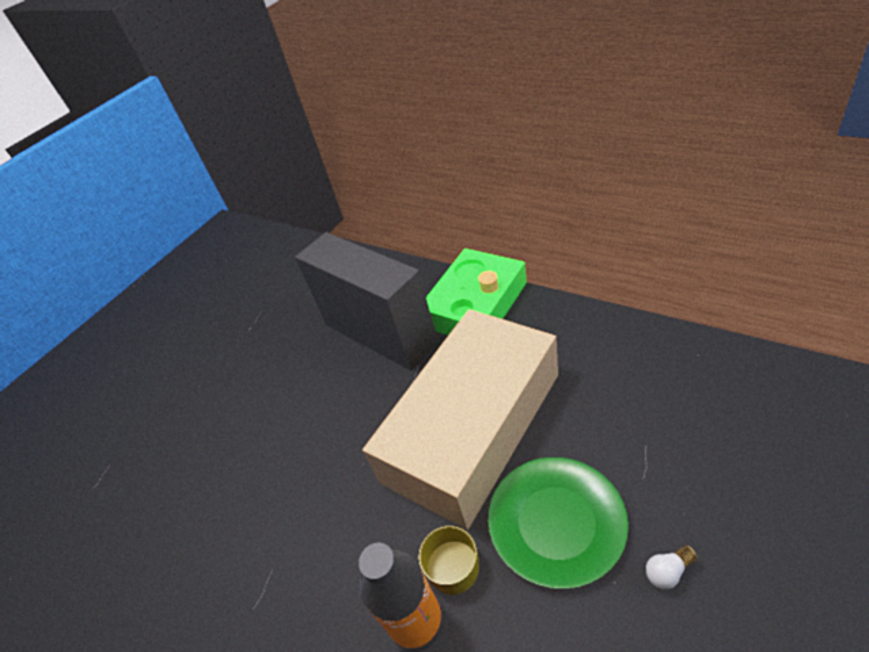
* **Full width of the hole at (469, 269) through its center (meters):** 0.050 m
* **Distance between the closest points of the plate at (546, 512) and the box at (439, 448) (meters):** 0.010 m
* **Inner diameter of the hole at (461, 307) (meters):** 0.035 m
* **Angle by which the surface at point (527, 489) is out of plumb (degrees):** 66°
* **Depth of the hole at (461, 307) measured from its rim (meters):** 0.016 m
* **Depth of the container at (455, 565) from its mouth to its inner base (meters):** 0.034 m
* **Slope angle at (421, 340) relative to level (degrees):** 90°
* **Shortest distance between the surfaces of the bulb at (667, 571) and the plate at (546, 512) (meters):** 0.025 m
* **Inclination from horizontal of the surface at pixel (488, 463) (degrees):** 90°
